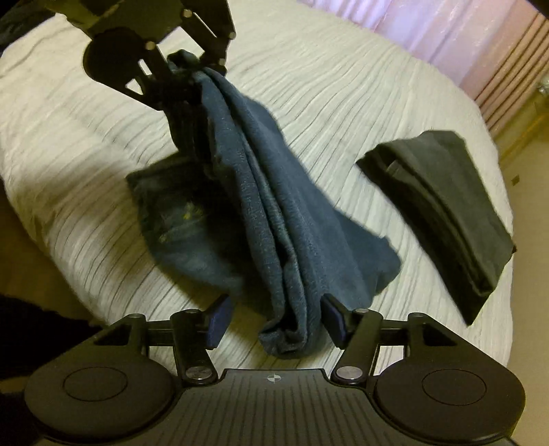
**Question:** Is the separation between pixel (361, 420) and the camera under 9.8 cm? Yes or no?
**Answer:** yes

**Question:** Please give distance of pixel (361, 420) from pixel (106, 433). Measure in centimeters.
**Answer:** around 5.1 cm

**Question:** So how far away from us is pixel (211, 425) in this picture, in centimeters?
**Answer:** around 4.0 cm

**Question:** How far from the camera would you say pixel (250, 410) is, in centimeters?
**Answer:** around 4.6 cm

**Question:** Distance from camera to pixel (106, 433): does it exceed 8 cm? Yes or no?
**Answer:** no

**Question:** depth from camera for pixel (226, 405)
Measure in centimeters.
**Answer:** around 4.7 cm

